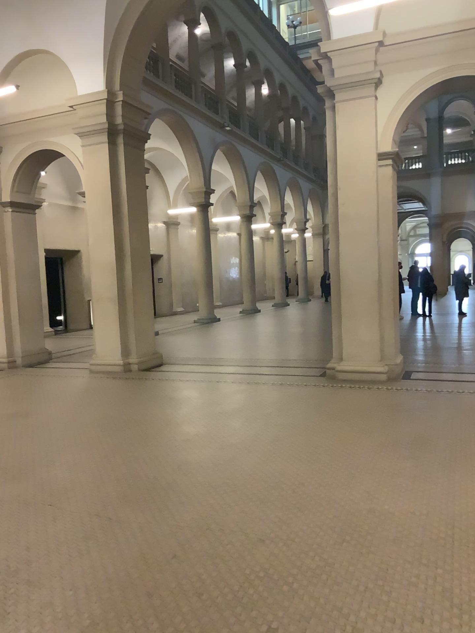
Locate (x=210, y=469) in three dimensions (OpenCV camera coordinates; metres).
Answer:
(-0.21, 1.28, 4.20)

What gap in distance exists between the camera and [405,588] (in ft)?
8.43

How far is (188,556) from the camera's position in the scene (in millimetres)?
2926

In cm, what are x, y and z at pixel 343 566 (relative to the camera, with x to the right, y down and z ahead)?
(57, 136, 277)

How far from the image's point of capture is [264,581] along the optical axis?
267cm

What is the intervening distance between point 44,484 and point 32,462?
0.56 metres

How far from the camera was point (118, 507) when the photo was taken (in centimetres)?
360

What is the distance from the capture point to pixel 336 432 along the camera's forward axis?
4.98 meters

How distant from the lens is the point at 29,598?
2.60 m

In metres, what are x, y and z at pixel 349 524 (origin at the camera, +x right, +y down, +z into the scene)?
(0.69, 1.32, 3.23)

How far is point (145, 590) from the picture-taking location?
2.62 metres

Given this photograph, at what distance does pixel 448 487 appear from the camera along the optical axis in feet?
12.1

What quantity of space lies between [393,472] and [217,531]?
60.9 inches

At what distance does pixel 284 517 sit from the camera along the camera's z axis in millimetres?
3352
